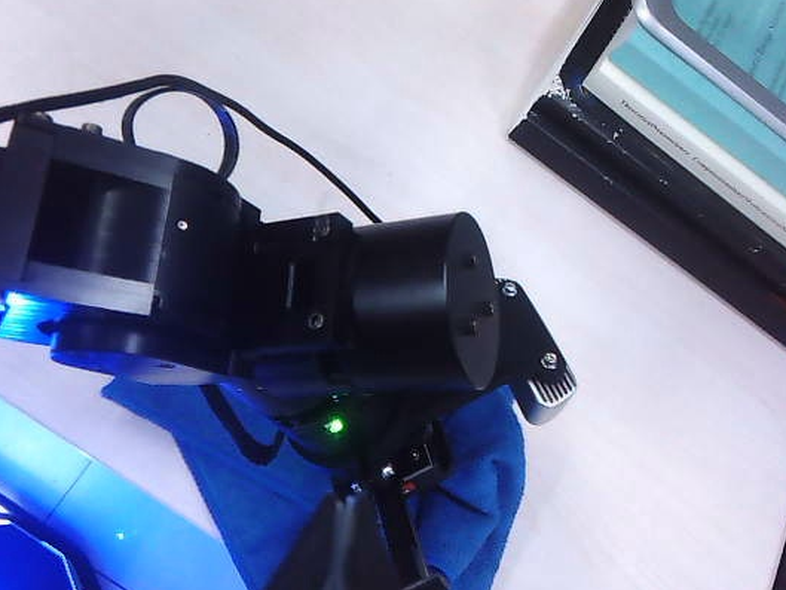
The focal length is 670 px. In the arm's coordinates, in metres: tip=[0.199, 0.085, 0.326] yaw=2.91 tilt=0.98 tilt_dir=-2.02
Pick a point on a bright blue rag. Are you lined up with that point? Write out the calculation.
Bright blue rag: at (260, 506)
Going straight down, the gripper lands at: (221, 513)
Gap right in the image: about 0.020 m
Gap up in the image: about 0.004 m
Image right, in the arm's axes = (cos(yaw), sin(yaw)) = (cos(2.91), sin(2.91)) = (-0.973, 0.230)
Image up, in the arm's axes = (-sin(yaw), cos(yaw)) = (-0.230, -0.973)
Move = gap right * image right + gap up * image up = 0.020 * (-0.973, 0.230) + 0.004 * (-0.230, -0.973) = (-0.020, 0.001) m
Target = tip + move = (0.199, 0.085) + (-0.020, 0.001) = (0.179, 0.086) m
Distance to move = sqrt((-0.020)^2 + 0.001^2) = 0.02002 m
Lined up (within 0.02 m)? 0.02002 >= 0.02, so no
